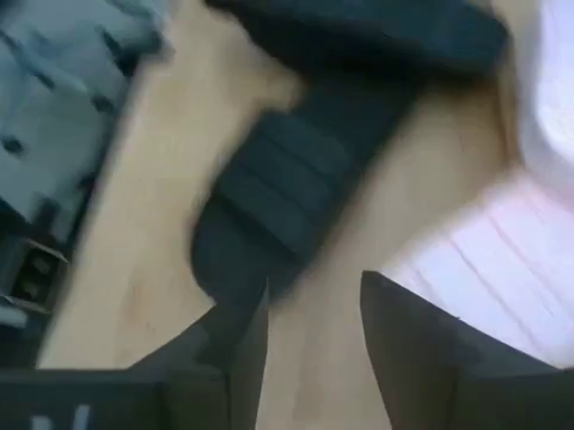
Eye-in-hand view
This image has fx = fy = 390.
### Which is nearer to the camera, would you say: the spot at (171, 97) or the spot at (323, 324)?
spot at (323, 324)

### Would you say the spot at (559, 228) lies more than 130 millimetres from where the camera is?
Yes.

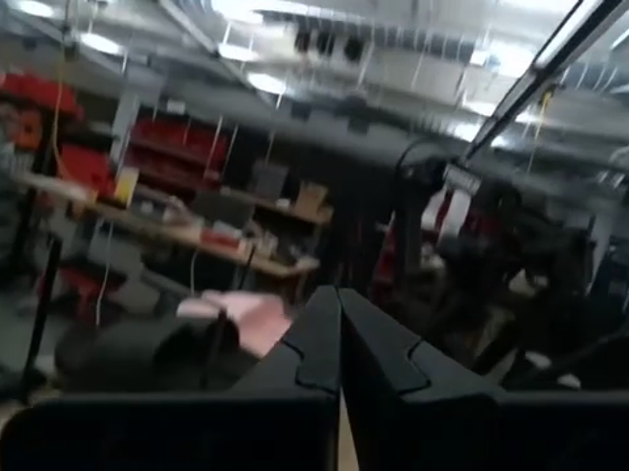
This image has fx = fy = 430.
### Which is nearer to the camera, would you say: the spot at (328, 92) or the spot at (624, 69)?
spot at (624, 69)

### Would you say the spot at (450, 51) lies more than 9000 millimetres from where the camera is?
No.

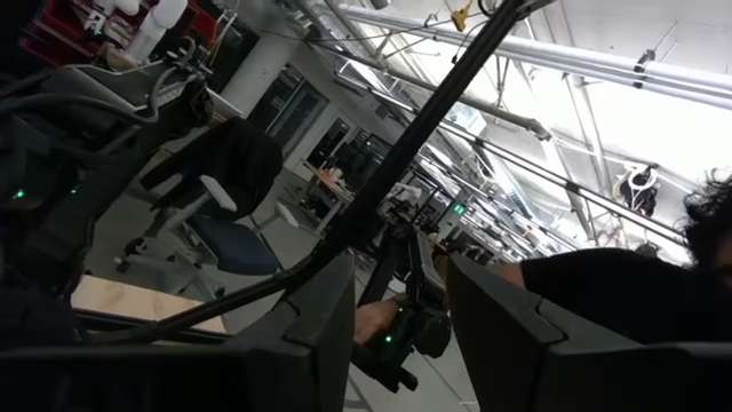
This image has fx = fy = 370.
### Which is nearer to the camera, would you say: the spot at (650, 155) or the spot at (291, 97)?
spot at (650, 155)

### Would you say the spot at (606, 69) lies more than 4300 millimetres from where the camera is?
No.

